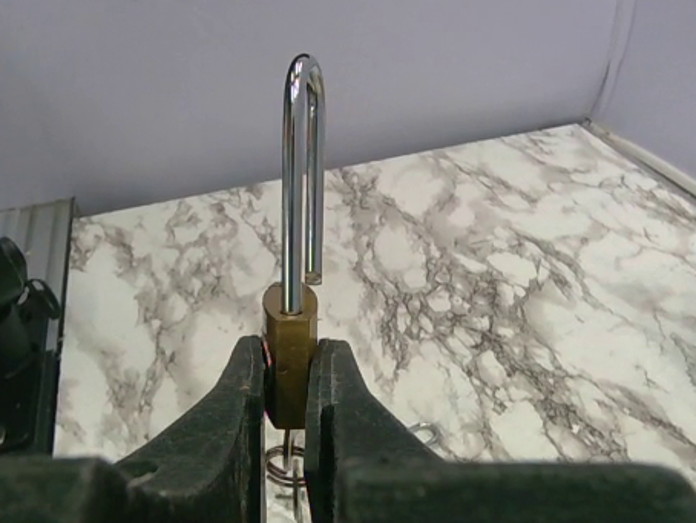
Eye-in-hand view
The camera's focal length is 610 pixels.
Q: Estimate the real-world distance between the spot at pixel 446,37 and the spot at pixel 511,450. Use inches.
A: ~21.2in
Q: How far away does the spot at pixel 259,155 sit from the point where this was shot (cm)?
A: ~80.3cm
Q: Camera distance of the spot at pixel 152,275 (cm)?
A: ~64.1cm
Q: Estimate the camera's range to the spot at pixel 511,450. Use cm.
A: ~45.7cm
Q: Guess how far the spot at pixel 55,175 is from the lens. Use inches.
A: ~29.1in
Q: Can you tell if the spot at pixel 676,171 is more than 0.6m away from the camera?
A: yes
